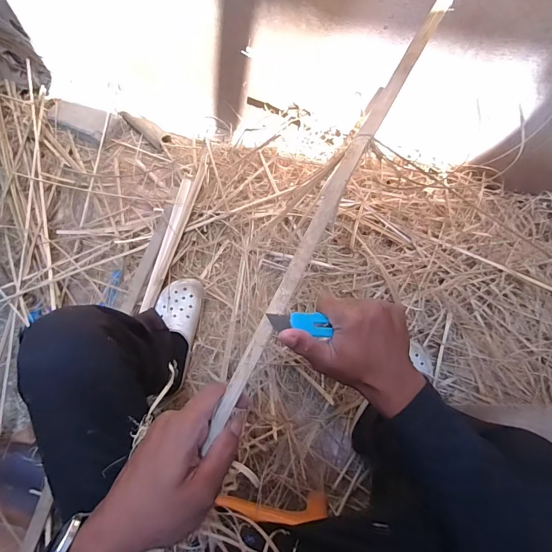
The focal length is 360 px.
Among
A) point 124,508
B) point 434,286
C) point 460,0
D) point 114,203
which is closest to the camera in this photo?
point 124,508

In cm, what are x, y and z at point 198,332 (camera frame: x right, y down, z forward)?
(-18.7, 13.3, 86.3)

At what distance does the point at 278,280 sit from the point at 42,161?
770 mm

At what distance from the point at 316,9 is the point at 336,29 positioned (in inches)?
2.27

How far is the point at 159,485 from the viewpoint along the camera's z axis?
256 millimetres

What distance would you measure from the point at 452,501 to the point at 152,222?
83.0 cm

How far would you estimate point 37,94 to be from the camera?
3.490ft

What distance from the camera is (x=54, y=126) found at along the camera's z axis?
1.033m

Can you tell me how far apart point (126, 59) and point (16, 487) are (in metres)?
1.127

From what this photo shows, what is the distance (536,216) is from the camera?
89.1 centimetres

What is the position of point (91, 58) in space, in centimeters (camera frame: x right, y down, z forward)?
(-56.8, -67.1, 106.0)

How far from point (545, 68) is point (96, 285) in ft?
3.486

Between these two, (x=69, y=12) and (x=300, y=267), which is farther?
(x=69, y=12)

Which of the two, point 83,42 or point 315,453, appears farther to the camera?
point 83,42

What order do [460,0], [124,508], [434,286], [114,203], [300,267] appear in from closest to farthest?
[124,508] < [300,267] < [460,0] < [434,286] < [114,203]

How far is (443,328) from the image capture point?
84.4 centimetres

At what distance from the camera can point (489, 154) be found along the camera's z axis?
0.845 metres

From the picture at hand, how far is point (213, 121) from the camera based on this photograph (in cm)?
107.5

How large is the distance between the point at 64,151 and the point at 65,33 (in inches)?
14.20

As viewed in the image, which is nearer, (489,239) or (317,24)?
(317,24)

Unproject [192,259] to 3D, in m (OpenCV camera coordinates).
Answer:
(-0.212, -0.043, 0.907)

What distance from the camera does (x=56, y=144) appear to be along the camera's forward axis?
1.027 m

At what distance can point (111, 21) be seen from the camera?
38.88 inches
